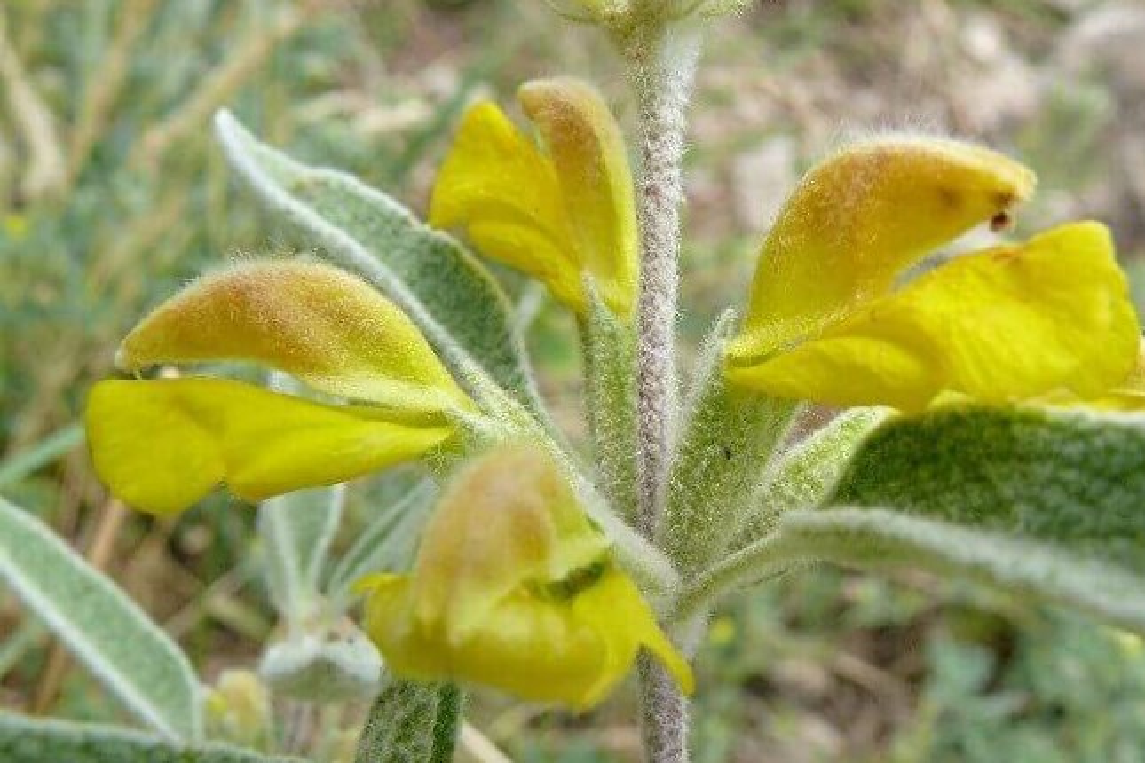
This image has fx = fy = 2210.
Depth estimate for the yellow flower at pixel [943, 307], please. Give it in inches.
4.7

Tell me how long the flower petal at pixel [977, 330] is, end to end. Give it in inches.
0.8

